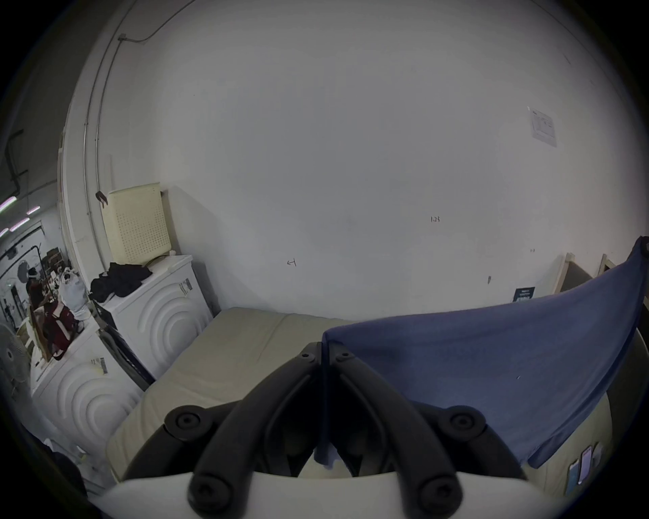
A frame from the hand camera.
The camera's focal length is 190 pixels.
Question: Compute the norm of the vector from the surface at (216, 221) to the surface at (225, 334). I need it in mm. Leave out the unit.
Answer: 595

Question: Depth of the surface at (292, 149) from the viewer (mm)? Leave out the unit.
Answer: 707

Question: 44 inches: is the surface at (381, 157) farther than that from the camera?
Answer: No

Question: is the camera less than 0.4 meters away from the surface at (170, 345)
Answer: No

